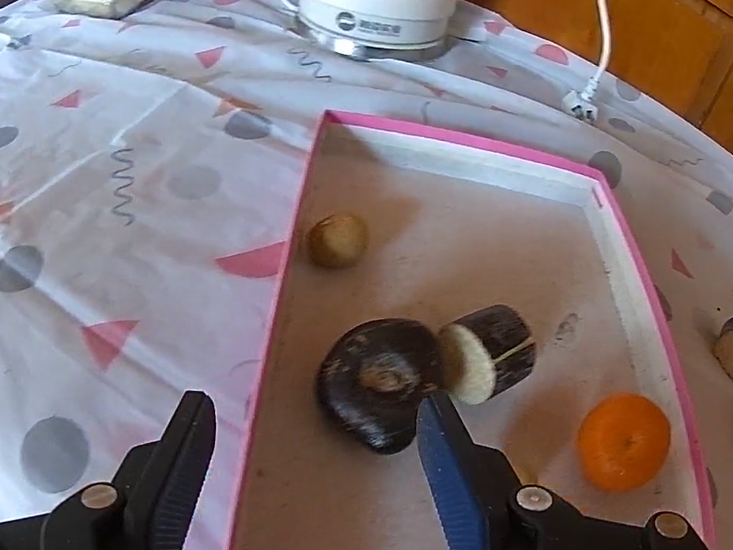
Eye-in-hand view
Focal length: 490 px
(1) Is the list [the orange at (625, 441), the small tan round fruit at (338, 240)] already sorted by image x from largest to smallest, with x growing rightward?
Solution: yes
(2) Asked which side of the small tan round fruit at (338, 240) the orange at (625, 441) is on, which answer would be the truth, right or left?
Solution: right
